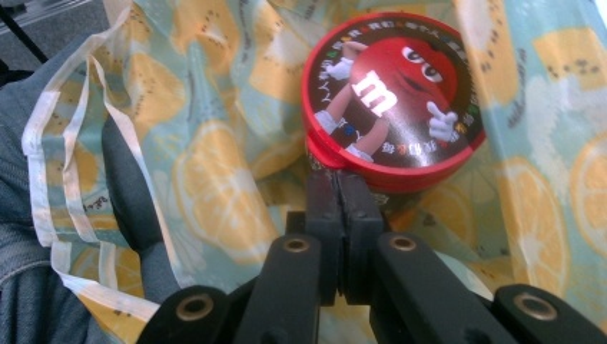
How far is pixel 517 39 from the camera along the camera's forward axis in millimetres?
100

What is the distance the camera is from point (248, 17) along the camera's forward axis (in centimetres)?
13.5

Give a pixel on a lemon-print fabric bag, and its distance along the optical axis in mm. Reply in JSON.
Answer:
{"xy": [215, 172], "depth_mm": 109}

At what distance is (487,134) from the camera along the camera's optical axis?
98 mm

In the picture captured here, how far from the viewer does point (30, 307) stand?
180 millimetres

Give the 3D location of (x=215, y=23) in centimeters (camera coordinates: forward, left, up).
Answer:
(13.7, 3.8, 6.5)

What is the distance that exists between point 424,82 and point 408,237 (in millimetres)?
56

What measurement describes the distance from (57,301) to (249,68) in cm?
19.8

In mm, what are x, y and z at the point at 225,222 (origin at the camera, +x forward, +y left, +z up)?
(100, 25, -16)

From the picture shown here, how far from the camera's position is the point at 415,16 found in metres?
0.114

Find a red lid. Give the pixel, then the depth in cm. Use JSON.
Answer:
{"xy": [392, 96], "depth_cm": 10.0}

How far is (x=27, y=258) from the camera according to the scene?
185 millimetres

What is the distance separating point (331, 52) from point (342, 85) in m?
0.015

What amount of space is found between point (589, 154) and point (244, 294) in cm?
11.7

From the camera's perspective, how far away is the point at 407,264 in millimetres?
62

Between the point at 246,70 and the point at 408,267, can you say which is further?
the point at 246,70

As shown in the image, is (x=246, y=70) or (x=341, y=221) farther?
(x=246, y=70)

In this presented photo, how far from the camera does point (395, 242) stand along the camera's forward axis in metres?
0.069

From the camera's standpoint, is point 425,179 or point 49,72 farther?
point 49,72
